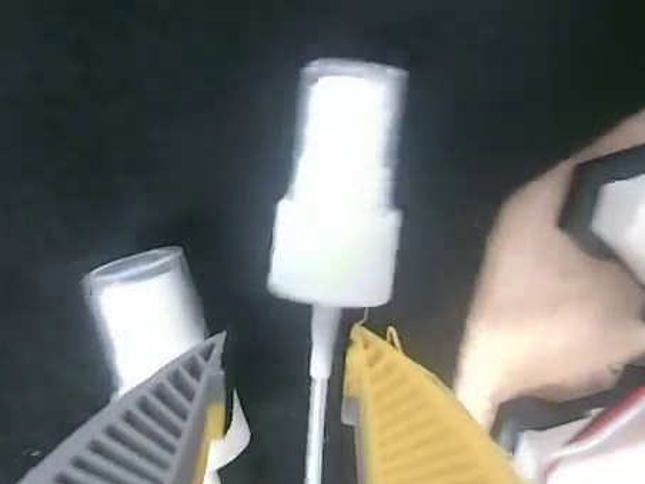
Query: How much distance separates the camera from pixel (x=296, y=430)?
Result: 146 mm
Query: How much distance separates the camera from pixel (x=74, y=309)?
Result: 142 mm
Query: How much distance separates the camera from pixel (x=317, y=189)?
Result: 125 mm
Query: How much distance separates the camera from pixel (x=323, y=476)?
Result: 147 mm
Query: How much distance separates the camera from pixel (x=203, y=357)?
Result: 123 mm
